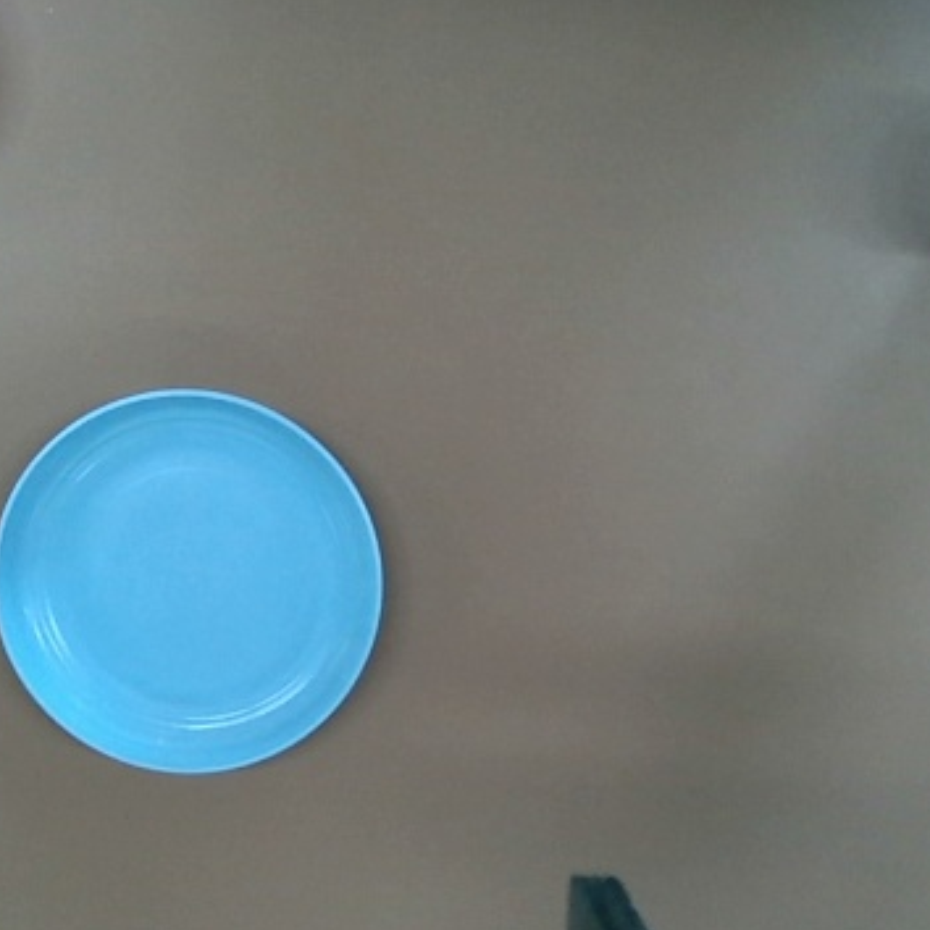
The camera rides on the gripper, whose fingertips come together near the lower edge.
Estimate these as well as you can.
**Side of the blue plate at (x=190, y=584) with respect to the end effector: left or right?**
Left, judging by the image.

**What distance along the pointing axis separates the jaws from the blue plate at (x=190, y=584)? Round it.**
Around 38 cm forward.

